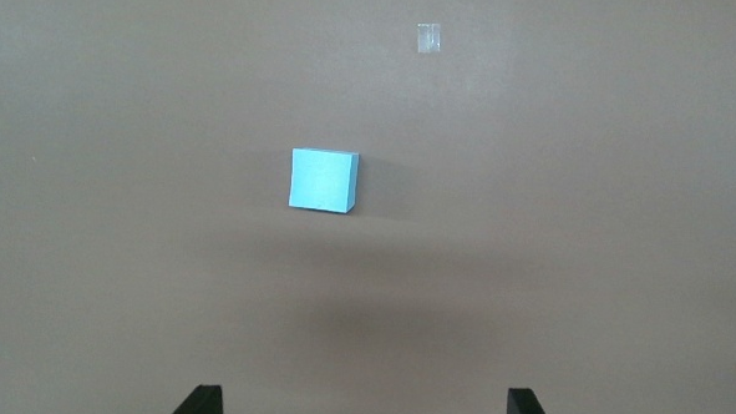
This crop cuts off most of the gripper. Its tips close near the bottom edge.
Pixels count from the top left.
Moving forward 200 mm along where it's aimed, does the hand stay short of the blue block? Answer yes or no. yes
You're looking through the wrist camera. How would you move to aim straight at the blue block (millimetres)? 70 mm to the left and 76 mm up, then it's aligned.
